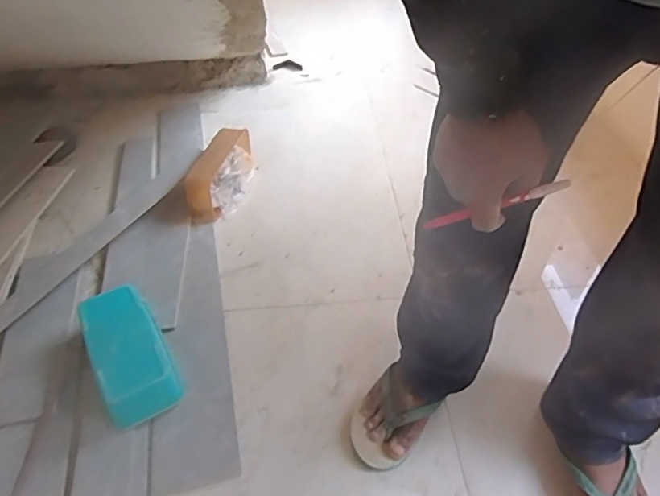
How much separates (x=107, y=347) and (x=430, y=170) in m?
0.625

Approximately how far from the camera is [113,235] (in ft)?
3.620

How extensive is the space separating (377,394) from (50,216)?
0.927m

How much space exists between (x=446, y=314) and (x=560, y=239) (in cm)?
57.9

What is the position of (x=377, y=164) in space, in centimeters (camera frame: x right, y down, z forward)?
(12.9, -22.8, 135.6)

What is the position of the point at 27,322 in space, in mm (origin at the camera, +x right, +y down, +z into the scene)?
(-624, 154, 1023)

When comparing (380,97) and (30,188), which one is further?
(380,97)

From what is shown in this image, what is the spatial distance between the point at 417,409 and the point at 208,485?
34.8 cm

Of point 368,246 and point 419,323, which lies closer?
point 419,323

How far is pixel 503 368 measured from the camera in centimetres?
88.9

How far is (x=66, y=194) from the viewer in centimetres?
128.2

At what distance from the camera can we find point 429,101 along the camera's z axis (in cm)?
154.2

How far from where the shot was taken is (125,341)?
865 mm

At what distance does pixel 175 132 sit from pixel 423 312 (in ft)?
3.504

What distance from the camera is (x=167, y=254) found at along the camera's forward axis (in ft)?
3.733

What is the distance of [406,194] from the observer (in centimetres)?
122.7

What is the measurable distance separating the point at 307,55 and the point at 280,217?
919mm

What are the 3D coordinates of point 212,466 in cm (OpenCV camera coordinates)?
(-18.7, 34.9, 79.2)

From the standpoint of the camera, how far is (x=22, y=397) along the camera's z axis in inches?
34.79

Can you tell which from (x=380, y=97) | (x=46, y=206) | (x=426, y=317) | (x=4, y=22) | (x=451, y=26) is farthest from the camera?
(x=380, y=97)

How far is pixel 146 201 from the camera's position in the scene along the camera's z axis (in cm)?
114.9

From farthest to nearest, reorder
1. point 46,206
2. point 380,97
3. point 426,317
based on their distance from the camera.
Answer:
point 380,97
point 46,206
point 426,317

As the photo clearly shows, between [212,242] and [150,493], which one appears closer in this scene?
[150,493]
